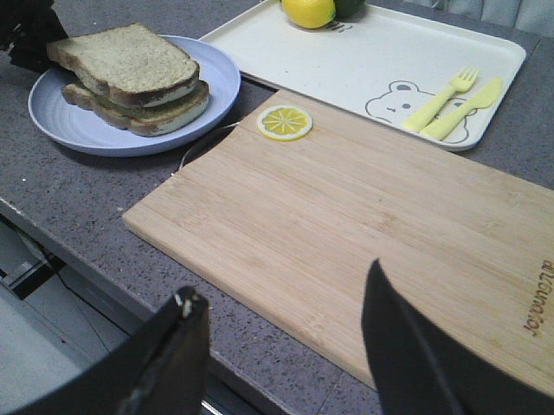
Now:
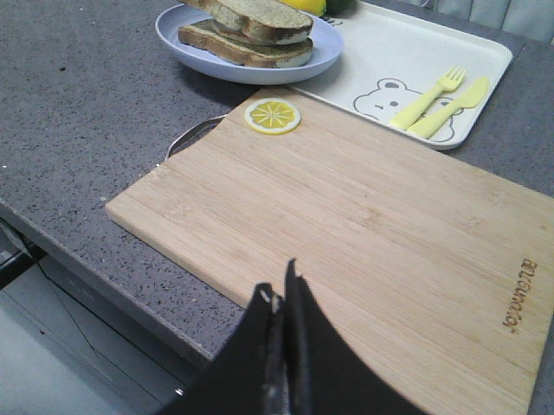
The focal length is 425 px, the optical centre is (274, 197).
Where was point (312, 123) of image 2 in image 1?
[324, 128]
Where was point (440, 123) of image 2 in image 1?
[453, 124]
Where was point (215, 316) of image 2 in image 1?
[232, 324]
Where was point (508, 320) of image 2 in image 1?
[529, 323]
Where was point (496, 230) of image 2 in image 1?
[514, 231]
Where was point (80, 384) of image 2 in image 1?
hidden
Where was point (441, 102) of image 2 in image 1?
[454, 103]
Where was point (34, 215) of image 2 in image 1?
[53, 227]
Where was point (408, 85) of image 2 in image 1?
[420, 86]
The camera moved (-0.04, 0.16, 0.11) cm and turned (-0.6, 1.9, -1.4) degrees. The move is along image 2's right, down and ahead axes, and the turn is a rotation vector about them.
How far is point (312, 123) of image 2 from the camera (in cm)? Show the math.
Same point in image 1: (324, 128)
Lens distortion: small
Without the rotation = (324, 128) rotated by (0.6, -1.9, 1.4) degrees = (312, 125)
Shift in y = 125 - 123 = 2 px, too small to triangulate
Depth by eye ≈ 44.2 cm
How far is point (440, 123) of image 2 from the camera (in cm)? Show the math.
Same point in image 1: (453, 124)
Lens distortion: small
Without the rotation = (453, 124) rotated by (0.6, -1.9, 1.4) degrees = (439, 125)
Shift in y = 125 - 123 = 2 px, too small to triangulate
Depth by eye ≈ 46.5 cm
